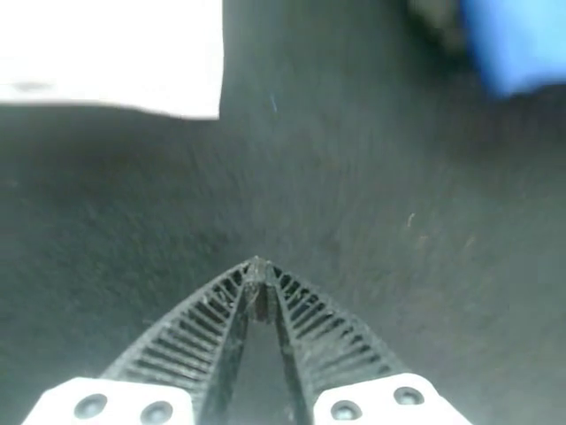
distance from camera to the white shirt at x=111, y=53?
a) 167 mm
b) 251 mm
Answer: a
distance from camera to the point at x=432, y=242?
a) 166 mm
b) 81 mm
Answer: a
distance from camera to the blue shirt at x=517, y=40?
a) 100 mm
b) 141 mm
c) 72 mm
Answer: b
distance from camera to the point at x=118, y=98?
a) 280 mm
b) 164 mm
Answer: b
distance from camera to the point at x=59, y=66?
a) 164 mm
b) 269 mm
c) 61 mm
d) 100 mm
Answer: a
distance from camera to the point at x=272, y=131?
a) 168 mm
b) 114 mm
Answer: a
